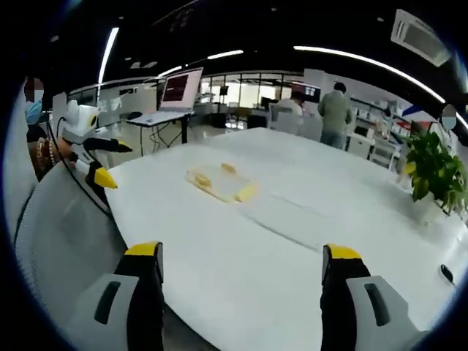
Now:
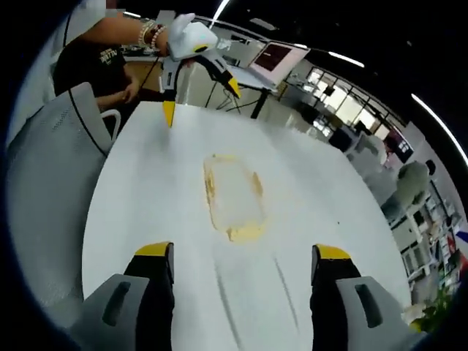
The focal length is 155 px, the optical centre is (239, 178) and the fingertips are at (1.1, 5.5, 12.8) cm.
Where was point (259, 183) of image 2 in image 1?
[229, 165]
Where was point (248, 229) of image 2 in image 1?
[244, 190]
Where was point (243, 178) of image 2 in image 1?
[215, 172]
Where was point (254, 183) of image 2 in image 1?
[225, 169]
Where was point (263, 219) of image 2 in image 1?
[248, 182]
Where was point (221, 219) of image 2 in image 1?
[226, 195]
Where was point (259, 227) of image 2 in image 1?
[250, 186]
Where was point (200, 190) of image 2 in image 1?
[196, 191]
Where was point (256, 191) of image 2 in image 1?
[229, 172]
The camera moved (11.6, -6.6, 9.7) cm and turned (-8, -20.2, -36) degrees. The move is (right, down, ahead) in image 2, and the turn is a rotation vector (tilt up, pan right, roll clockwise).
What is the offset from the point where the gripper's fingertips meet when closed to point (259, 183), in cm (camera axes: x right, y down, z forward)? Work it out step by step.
Same point in image 1: (229, 165)
Lens distortion: small
Corrected for the turn = (229, 165) rotated by (8, 20.2, 36) degrees = (299, 157)
Shift in x = 299 − 259 = 40 px
Pixels from centre = 299 − 239 = 60 px
Depth = (focal length × move right − pixels from centre × move ahead) ÷ shift = (155 × 11.6 − 60 × 9.7) ÷ 40 = (1798 − 582) ÷ 40 = 1216 ÷ 40 = 30.4 cm
Right of the camera = (x − centre x) × depth ÷ focal length = (259 − 239) × 30.4 ÷ 155 = 3.9 cm
Down from the camera = (y − centre y) × depth ÷ focal length = (183 − 178) × 30.4 ÷ 155 = 1.0 cm
From the fingertips = (right, down, depth) − fingertips = (3.9, 1.0, 30.4) − (1.1, 5.5, 12.8) = (2.8, -4.5, 17.6) cm
Would closing now pinch that exact spot? no
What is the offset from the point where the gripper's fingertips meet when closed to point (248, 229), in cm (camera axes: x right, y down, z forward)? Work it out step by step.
Same point in image 1: (244, 190)
Lens distortion: small
Corrected for the turn = (244, 190) rotated by (8, 20.2, 36) degrees = (296, 188)
Shift in x = 296 − 248 = 48 px
Pixels from centre = 296 − 239 = 57 px
Depth = (focal length × move right − pixels from centre × move ahead) ÷ shift = (155 × 11.6 − 57 × 9.7) ÷ 48 = (1798 − 552.9) ÷ 48 = 1245.1 ÷ 48 = 25.9 cm
Right of the camera ≈ 1.6 cm
Down from the camera ≈ 8.9 cm
From the fingertips = (right, down, depth) − fingertips = (1.6, 8.9, 25.9) − (1.1, 5.5, 12.8) = (0.5, 3.4, 13.1) cm
Would closing now pinch that exact spot? no
